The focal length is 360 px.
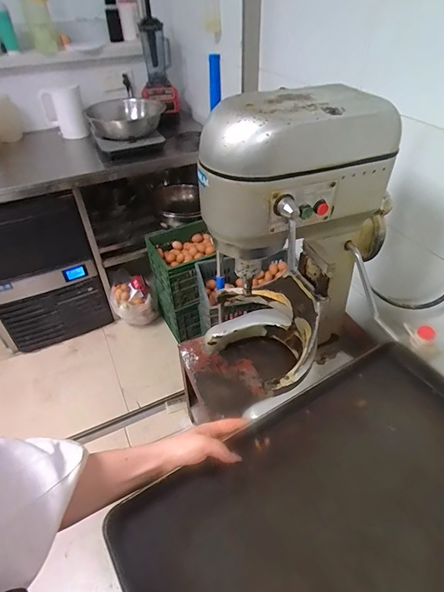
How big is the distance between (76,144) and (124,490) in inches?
61.65

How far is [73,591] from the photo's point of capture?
1.152 m

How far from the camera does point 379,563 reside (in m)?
0.448

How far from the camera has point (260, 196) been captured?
65.0 cm

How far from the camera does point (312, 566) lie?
17.19 inches

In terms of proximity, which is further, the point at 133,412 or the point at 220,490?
the point at 133,412

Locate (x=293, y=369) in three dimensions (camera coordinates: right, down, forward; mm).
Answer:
(188, 192, 934)

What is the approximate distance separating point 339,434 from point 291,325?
0.612m

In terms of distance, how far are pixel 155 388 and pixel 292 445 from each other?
47.96 inches

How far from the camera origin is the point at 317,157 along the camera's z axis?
2.090ft

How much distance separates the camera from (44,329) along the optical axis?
1797 mm

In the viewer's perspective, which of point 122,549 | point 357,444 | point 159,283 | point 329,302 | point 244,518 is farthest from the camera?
point 159,283

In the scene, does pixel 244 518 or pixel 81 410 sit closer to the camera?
pixel 244 518

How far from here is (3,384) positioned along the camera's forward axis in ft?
5.831

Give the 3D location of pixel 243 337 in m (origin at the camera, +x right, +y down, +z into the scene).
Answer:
(0.075, 0.147, 1.259)

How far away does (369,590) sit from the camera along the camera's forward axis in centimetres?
42.4

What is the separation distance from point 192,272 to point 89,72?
1125 millimetres

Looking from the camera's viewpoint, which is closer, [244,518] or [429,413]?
[244,518]

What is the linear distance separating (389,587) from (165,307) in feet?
5.091

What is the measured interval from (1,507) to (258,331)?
980 millimetres

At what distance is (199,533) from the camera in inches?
17.77

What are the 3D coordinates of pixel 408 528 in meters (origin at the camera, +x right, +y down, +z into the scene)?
(0.252, 0.313, 0.483)

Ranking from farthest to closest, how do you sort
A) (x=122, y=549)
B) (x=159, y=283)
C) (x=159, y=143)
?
(x=159, y=283) > (x=159, y=143) > (x=122, y=549)
